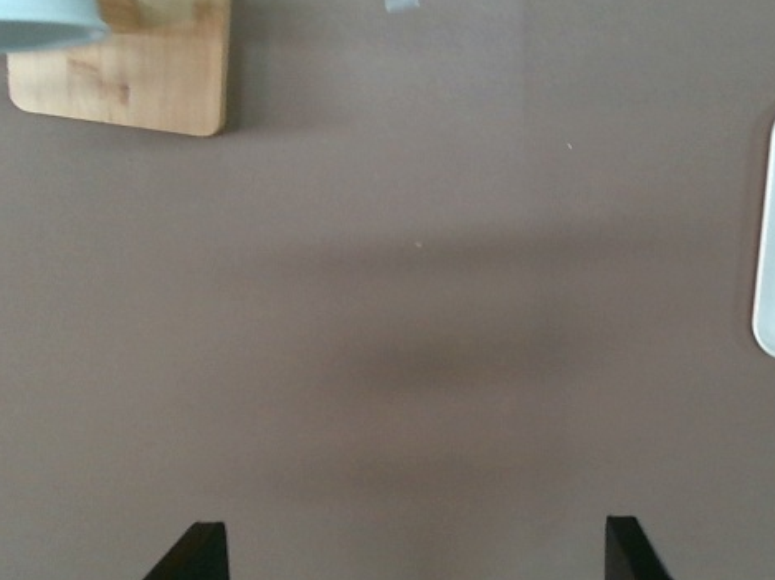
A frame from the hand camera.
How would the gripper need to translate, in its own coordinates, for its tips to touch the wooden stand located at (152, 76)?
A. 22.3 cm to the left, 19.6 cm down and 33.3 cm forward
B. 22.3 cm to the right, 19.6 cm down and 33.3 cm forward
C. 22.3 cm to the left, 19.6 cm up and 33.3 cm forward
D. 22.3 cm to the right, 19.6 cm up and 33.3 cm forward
C
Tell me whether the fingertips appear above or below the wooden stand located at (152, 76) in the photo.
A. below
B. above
A
